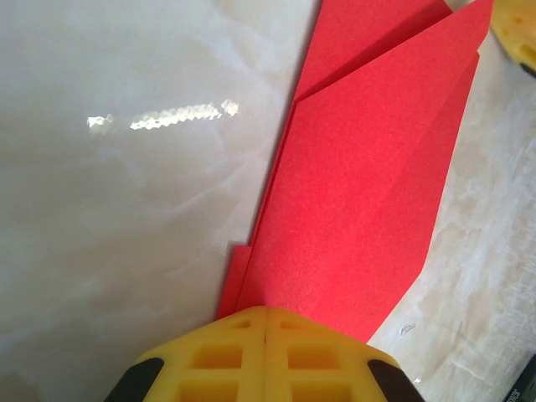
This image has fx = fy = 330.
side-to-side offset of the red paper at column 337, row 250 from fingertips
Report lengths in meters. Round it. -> 0.02 meters right
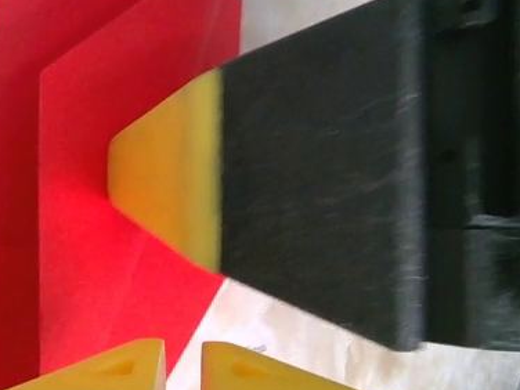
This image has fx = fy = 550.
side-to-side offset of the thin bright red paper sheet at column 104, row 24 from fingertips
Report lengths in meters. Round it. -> 0.02 meters left
